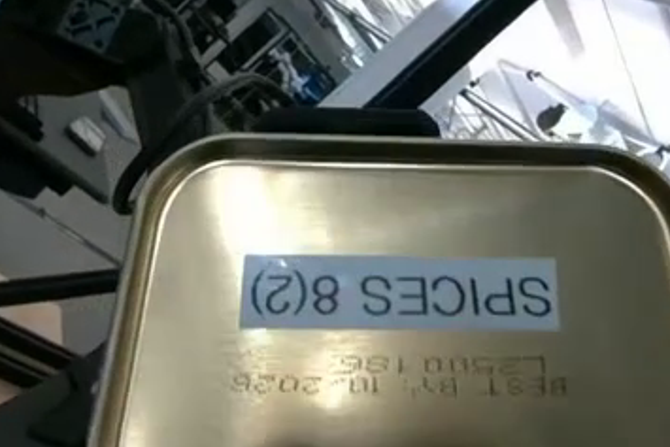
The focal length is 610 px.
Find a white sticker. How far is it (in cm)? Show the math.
Position in the image: (308, 291)
Edge pixels: (242, 290), (556, 296)
Size in pixels = √((556 − 242)² + (296 − 290)²) = 314 px
Actual size ≈ 3.5 cm
Distance = focal length × actual size ÷ size in pixels = 610 × 3.5 ÷ 314 = 6.8 cm
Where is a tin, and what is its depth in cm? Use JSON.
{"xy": [421, 363], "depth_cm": 6.4}
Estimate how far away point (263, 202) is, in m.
0.073
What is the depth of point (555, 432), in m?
0.061
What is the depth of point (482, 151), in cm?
7.6
